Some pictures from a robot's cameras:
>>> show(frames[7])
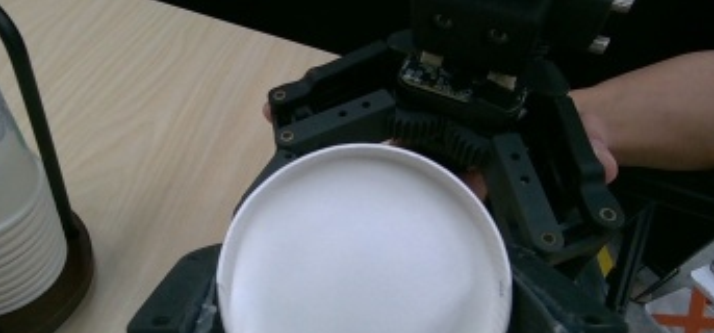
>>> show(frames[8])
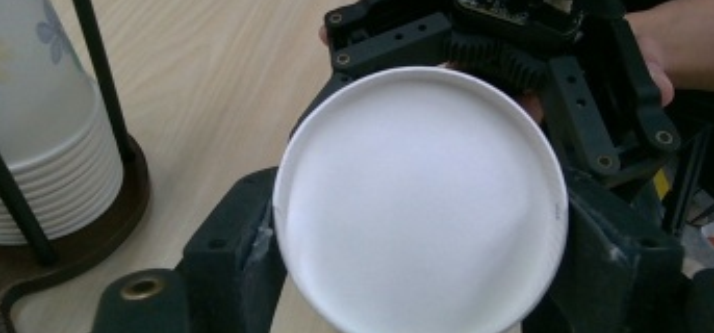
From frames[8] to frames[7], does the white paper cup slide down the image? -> yes
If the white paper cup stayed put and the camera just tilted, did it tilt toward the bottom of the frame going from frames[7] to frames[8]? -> yes
